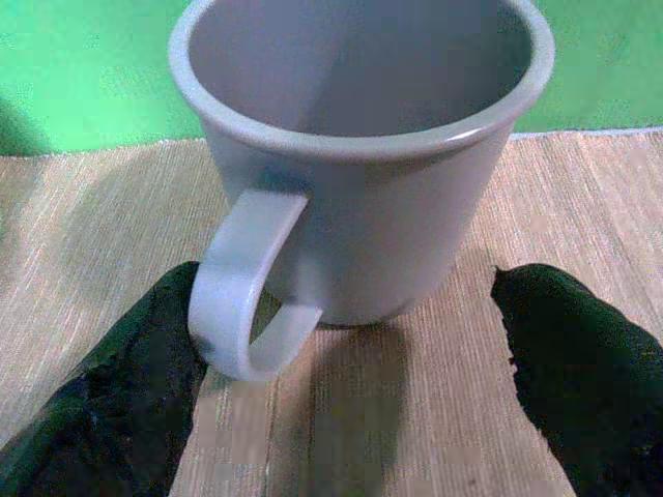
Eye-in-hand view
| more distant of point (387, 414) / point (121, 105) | point (121, 105) |
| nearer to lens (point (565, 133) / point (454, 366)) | point (454, 366) |
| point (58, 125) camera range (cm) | 17.6 |
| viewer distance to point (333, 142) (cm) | 6.9 |
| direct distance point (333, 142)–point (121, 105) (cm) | 13.6 |
